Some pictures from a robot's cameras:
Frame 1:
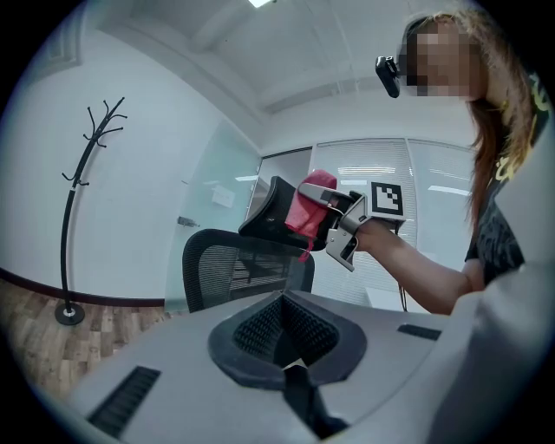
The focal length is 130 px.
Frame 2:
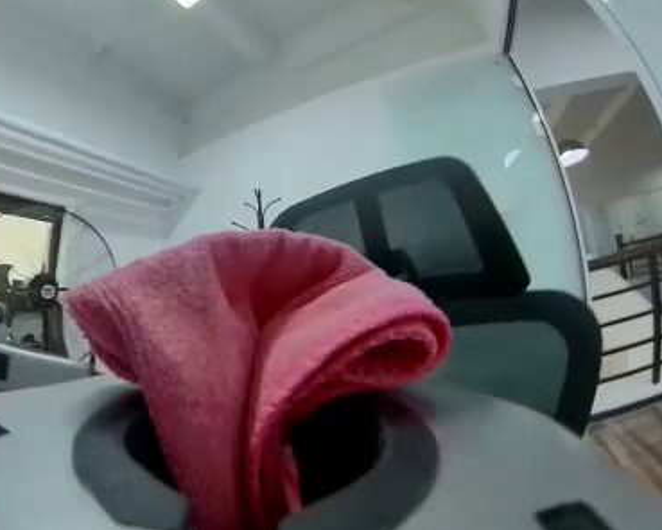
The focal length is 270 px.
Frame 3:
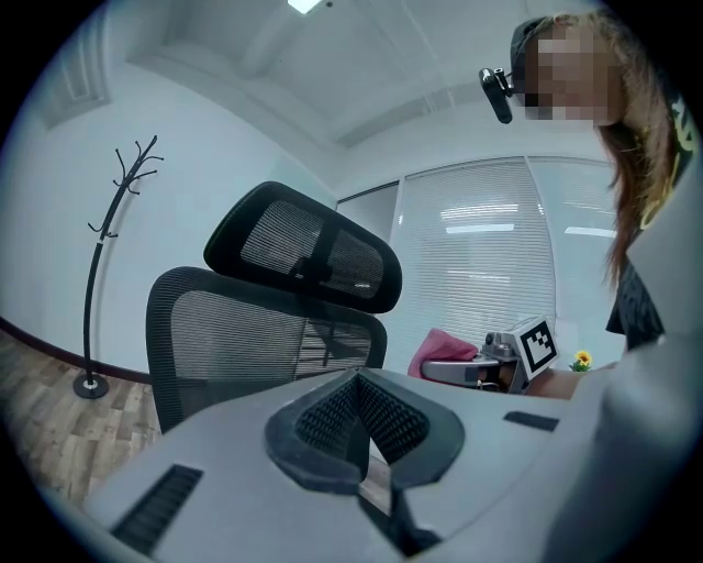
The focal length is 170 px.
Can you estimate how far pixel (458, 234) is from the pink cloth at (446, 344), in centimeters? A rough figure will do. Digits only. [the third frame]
111
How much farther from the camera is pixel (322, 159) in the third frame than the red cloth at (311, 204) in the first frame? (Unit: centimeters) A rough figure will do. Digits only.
172
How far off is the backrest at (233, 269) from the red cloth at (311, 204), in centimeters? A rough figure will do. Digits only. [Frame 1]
25
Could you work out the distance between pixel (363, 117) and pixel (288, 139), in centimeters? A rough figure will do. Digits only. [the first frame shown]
113
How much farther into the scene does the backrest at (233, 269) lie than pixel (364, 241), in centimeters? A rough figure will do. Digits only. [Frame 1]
12
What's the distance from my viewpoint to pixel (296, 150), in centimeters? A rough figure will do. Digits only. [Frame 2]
197
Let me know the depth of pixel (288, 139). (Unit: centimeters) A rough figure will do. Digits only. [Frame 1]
182
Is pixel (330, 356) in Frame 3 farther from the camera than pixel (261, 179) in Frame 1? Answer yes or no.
No
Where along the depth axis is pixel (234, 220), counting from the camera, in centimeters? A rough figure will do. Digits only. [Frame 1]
174
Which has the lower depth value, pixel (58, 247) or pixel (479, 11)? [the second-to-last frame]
pixel (479, 11)
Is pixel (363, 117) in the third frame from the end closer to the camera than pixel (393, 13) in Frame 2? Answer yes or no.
Yes
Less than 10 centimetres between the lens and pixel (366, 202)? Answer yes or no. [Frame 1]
No
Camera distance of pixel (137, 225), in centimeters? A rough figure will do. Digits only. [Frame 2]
223
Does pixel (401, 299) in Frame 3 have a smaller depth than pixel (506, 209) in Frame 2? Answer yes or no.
Yes
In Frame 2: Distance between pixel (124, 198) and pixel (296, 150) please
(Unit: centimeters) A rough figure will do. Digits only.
175
